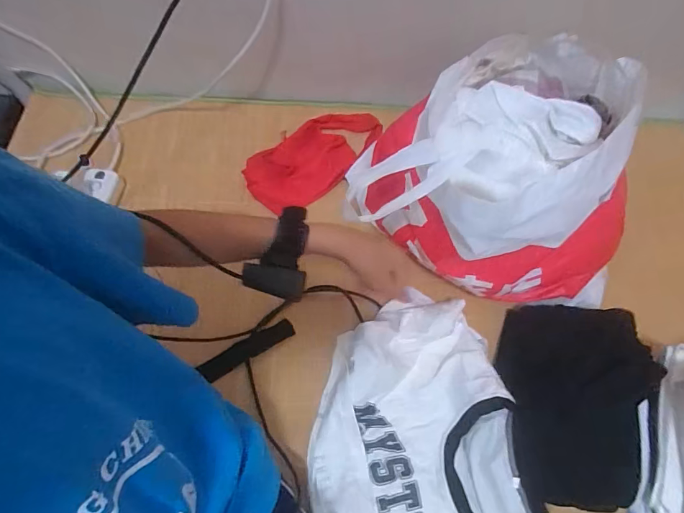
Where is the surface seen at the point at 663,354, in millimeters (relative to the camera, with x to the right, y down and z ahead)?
(432, 131, 563)

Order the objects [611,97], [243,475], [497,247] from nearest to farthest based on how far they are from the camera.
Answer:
[243,475], [497,247], [611,97]

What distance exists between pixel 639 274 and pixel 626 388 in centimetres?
41.5

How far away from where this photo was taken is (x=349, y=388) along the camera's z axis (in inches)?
21.52

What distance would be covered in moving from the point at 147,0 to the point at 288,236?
1.398 ft

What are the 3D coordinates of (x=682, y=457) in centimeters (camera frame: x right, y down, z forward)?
(41.1, 24.3, 50.3)

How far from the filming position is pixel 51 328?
0.738 ft

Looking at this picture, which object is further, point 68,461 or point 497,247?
point 497,247

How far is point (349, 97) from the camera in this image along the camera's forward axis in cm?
83.7

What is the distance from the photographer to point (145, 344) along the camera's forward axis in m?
0.32

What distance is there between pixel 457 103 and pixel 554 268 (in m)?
0.27

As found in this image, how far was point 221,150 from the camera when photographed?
79.8 cm

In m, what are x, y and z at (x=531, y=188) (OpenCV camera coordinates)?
(0.194, -0.069, 0.435)

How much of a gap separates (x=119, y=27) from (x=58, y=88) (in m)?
0.28

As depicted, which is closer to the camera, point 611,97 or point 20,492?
point 20,492

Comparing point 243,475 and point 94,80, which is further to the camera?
point 94,80

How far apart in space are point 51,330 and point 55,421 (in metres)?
0.05

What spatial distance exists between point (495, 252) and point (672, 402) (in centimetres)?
30.2

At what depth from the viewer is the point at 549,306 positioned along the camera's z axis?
0.64m

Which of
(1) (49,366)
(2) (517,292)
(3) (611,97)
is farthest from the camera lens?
(3) (611,97)

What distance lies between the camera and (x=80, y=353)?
0.24m

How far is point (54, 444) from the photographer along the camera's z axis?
212 millimetres

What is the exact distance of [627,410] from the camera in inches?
20.57
